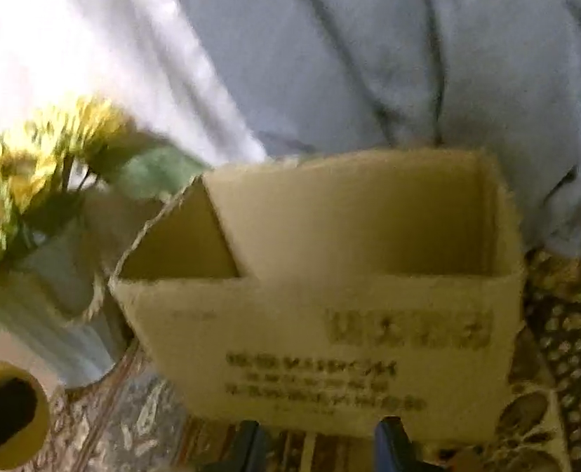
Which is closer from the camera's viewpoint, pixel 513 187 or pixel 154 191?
pixel 513 187

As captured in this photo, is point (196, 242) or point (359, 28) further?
point (196, 242)

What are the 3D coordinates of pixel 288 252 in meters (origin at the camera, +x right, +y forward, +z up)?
(-0.002, 0.381, -0.015)

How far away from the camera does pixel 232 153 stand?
1.435 ft

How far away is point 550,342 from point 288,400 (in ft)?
0.723

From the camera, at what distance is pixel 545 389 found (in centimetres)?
26.9

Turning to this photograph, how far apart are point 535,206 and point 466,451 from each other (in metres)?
0.216

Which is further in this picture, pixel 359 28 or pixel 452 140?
pixel 452 140

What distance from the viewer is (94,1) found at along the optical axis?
32.9cm

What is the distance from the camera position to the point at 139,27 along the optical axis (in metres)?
0.368

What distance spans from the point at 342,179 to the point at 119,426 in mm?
283

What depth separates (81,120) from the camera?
31.4 cm

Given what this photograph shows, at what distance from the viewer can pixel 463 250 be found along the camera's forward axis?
1.081 feet

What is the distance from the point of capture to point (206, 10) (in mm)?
335

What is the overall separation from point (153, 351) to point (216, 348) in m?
0.055

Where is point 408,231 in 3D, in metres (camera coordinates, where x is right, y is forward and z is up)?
(0.093, 0.336, 0.005)

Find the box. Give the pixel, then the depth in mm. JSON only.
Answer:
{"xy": [332, 329], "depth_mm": 214}

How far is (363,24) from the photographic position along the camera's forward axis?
0.989 ft
